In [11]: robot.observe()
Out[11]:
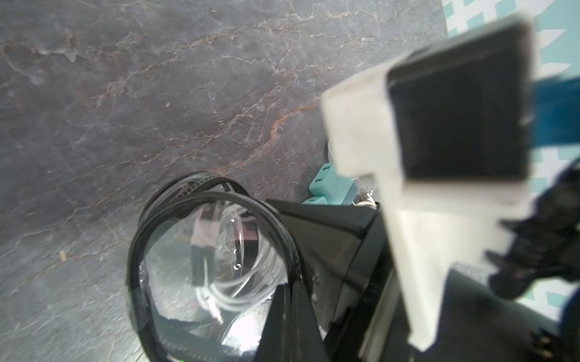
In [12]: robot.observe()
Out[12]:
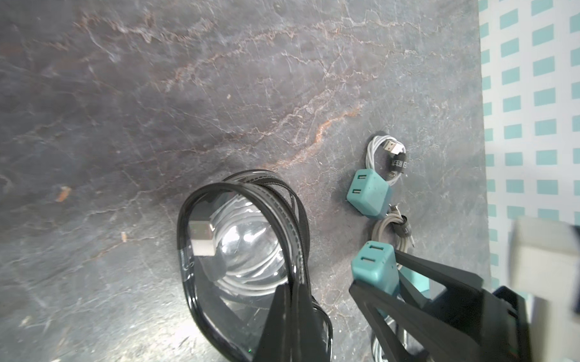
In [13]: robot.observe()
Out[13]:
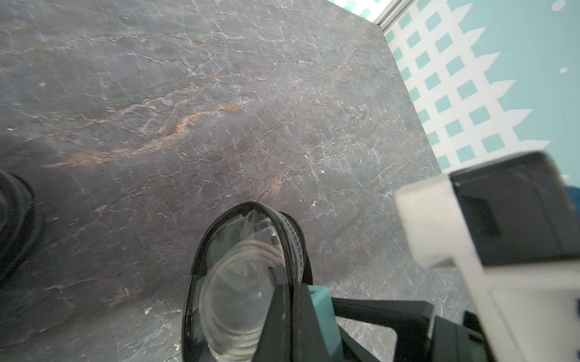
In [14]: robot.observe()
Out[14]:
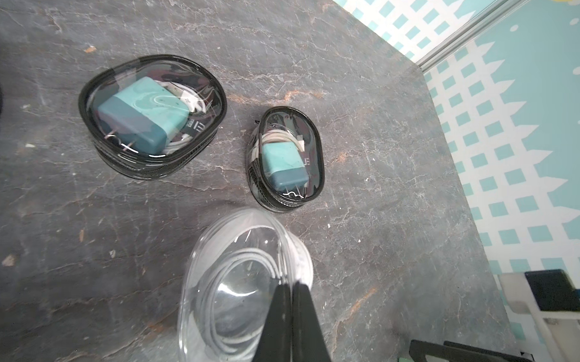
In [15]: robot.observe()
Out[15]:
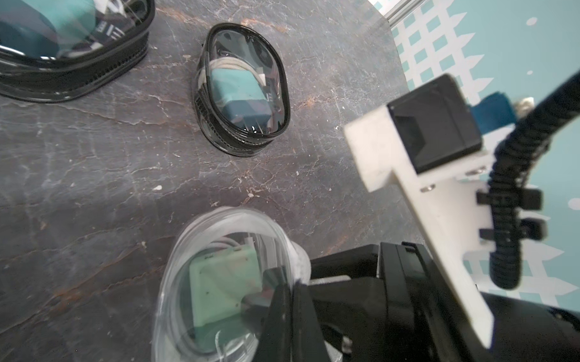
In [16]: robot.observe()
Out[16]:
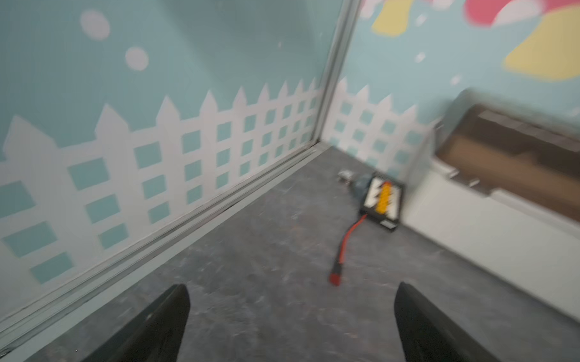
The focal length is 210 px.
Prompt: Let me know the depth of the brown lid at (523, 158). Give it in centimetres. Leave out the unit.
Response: 28.5

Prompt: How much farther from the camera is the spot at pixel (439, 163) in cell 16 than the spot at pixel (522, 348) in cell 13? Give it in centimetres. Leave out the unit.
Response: 25.4

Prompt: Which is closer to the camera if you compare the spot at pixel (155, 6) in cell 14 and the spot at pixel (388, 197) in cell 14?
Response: spot at pixel (155, 6) in cell 14

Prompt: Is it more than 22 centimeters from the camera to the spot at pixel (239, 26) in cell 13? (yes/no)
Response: Yes.

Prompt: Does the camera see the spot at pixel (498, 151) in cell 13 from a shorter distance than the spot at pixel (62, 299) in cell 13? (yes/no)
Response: No.

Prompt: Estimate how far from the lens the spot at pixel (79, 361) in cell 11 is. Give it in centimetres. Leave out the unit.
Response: 14.1

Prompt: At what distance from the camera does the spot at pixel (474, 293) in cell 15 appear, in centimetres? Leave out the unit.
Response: 8.7

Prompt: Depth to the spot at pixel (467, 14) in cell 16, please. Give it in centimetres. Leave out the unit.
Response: 39.1

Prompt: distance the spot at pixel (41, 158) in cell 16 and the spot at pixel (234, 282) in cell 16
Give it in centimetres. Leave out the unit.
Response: 22.8

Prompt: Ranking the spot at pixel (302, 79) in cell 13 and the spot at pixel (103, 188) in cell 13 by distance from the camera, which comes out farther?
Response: spot at pixel (302, 79) in cell 13

